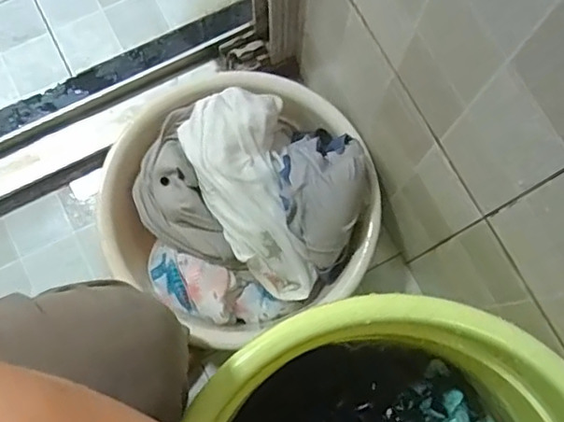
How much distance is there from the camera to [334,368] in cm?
53.1

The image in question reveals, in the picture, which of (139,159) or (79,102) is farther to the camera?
(79,102)

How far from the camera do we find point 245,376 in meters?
0.419

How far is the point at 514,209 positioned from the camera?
1.403 feet

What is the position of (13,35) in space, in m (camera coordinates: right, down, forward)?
(-0.373, -0.243, 0.796)

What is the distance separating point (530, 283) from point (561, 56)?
20.8 cm

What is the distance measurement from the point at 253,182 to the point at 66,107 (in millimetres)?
290

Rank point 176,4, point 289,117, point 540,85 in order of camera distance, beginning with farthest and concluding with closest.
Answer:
point 176,4 > point 289,117 > point 540,85

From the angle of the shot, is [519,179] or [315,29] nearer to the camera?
[519,179]

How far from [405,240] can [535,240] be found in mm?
294

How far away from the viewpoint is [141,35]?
797 millimetres

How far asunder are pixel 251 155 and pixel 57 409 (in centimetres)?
41.7

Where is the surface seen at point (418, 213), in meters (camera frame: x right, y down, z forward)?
(0.162, 0.003, 0.678)

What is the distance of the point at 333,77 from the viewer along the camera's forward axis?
0.736 meters

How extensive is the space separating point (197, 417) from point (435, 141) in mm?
293

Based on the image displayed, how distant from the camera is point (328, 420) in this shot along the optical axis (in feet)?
1.698

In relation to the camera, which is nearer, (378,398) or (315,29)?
(378,398)

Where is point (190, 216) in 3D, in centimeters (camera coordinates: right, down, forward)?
(-10.2, 0.6, 63.6)

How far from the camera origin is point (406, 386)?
1.711 ft

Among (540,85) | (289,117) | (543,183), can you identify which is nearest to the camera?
(540,85)

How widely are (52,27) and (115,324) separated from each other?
617 millimetres

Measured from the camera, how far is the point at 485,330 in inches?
16.80

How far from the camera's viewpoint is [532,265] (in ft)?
1.436
